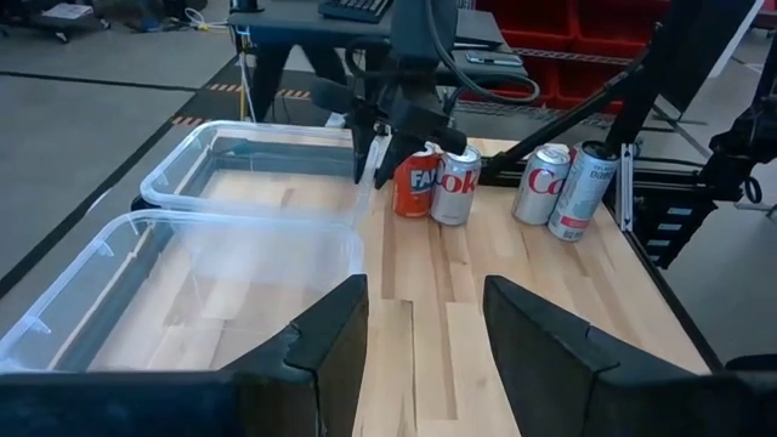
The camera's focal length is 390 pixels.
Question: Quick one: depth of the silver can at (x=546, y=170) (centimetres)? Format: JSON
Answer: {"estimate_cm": 60.2}

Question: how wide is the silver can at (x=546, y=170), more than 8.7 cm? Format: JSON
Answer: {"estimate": false}

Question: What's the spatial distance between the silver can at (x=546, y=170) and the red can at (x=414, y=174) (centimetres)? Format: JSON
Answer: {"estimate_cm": 20.4}

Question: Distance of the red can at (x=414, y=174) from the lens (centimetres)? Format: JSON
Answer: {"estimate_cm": 59.3}

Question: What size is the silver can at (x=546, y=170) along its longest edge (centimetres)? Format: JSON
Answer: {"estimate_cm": 13.2}

